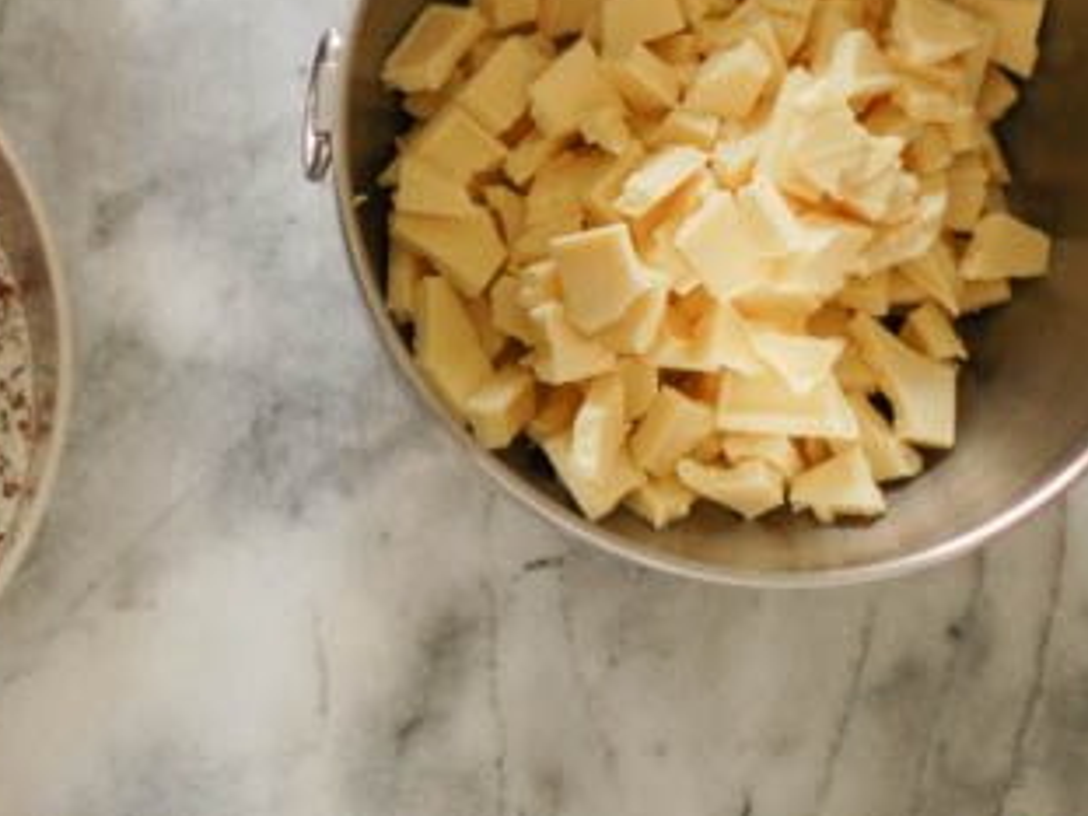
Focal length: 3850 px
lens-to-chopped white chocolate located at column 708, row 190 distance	74.3 centimeters
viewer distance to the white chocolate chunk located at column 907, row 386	76.6 centimeters
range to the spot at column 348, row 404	80.3 centimeters
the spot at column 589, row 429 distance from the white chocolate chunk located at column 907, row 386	7.1 centimeters
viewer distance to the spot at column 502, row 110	76.3 centimeters
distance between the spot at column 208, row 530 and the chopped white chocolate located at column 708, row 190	13.0 centimeters
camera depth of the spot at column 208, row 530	79.9 centimeters
